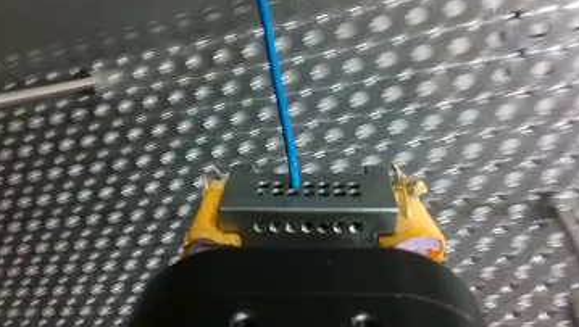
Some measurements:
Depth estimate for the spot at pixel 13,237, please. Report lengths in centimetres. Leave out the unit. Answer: 41
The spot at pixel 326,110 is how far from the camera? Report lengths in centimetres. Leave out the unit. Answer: 30
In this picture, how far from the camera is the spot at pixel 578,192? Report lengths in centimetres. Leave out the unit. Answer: 29
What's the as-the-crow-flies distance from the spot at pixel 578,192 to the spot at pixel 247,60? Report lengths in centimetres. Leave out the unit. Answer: 22
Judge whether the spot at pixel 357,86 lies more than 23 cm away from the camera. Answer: Yes
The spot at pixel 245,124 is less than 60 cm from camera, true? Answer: Yes
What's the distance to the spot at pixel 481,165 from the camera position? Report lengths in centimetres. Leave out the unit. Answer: 30
